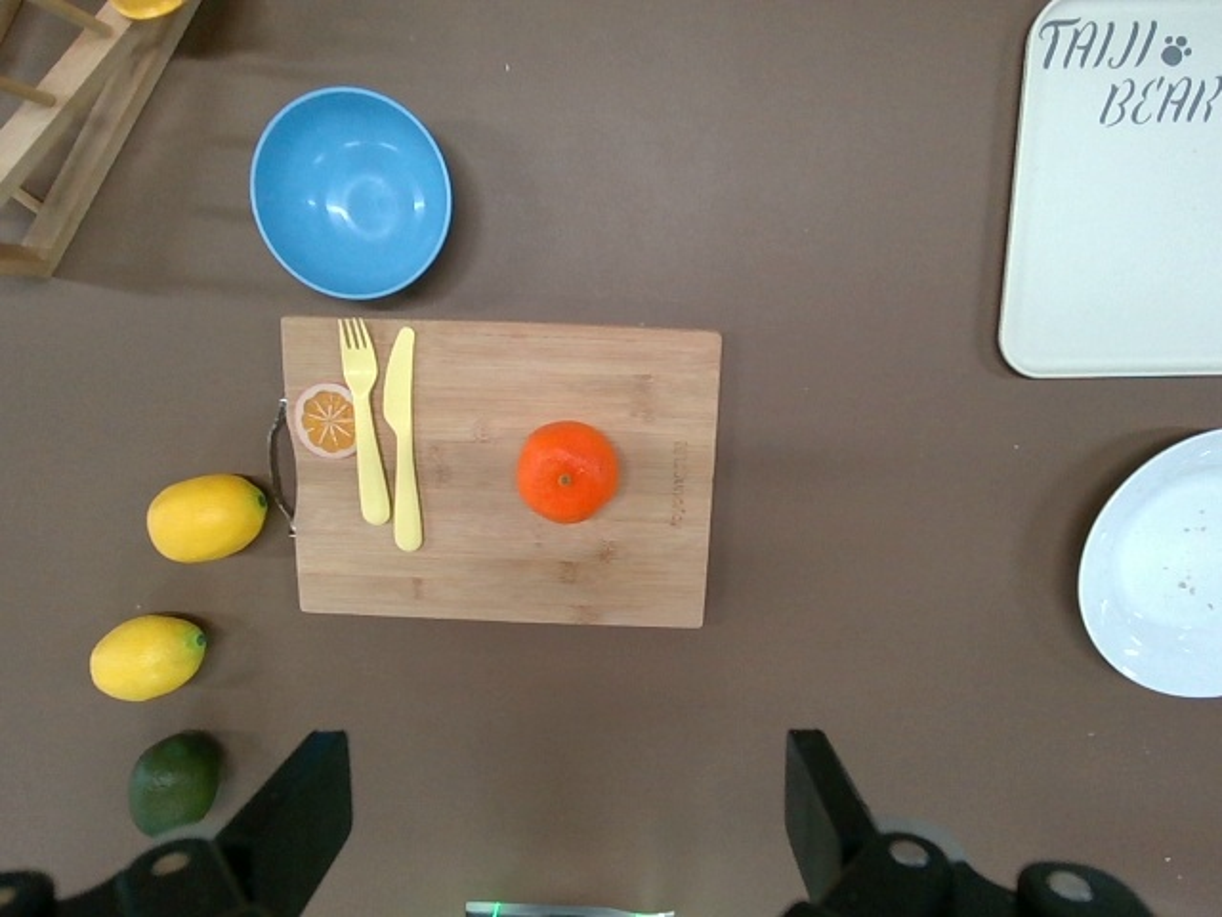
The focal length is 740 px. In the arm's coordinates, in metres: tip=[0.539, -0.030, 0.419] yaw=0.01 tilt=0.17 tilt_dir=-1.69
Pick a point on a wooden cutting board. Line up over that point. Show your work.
Wooden cutting board: pixel (631, 390)
Going straight down, the gripper lands at: (614, 409)
Gap right in the picture ≈ 0.013 m
Gap up in the picture ≈ 0.015 m
Picture right, in the arm's axes = (cos(yaw), sin(yaw)) = (cos(0.01), sin(0.01)) = (1.000, 0.010)
Picture up, in the arm's axes = (-sin(yaw), cos(yaw)) = (-0.010, 1.000)
Move = gap right * picture right + gap up * picture up = 0.013 * (1.000, 0.010) + 0.015 * (-0.010, 1.000) = (0.013, 0.015) m
Target = tip + move = (0.539, -0.030) + (0.013, 0.015) = (0.552, -0.015) m
Length of the move = sqrt(0.013^2 + 0.015^2) = 0.01985 m
Lined up before the move (within 0.02 m)? 0.01985 < 0.02, so yes
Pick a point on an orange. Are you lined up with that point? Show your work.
Orange: pixel (569, 470)
Going straight down, the gripper lands at: (614, 409)
Gap right in the picture ≈ -0.030 m
Gap up in the picture ≈ -0.032 m
Picture right, in the arm's axes = (cos(yaw), sin(yaw)) = (cos(0.01), sin(0.01)) = (1.000, 0.010)
Picture up, in the arm's axes = (-sin(yaw), cos(yaw)) = (-0.010, 1.000)
Move = gap right * picture right + gap up * picture up = -0.030 * (1.000, 0.010) + (-0.032) * (-0.010, 1.000) = (-0.030, -0.032) m
Target = tip + move = (0.539, -0.030) + (-0.030, -0.032) = (0.509, -0.062) m
Length of the move = sqrt((-0.030)^2 + (-0.032)^2) = 0.044 m
Lined up (within 0.02 m)? 0.044 >= 0.02, so no
